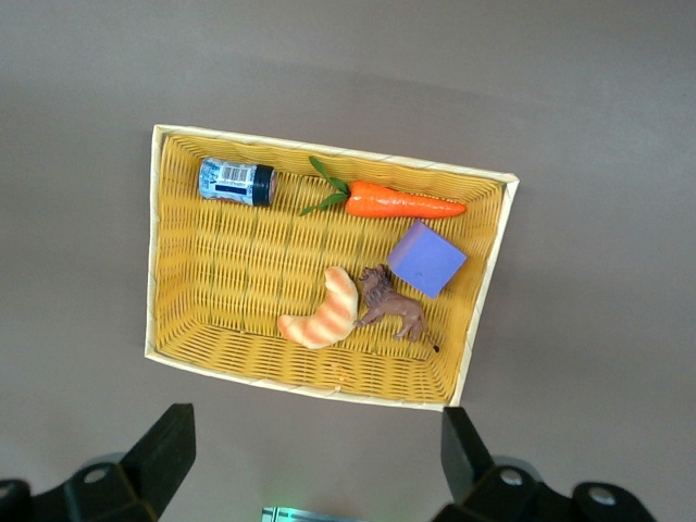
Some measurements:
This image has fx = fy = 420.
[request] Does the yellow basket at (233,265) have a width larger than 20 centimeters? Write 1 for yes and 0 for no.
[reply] 1
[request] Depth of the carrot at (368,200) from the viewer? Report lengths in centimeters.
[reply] about 47.8 centimeters
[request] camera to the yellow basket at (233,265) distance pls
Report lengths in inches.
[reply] about 21.1 inches
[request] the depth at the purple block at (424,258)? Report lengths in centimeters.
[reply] about 47.1 centimeters
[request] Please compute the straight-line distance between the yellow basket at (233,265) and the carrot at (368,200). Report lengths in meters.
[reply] about 0.193 meters
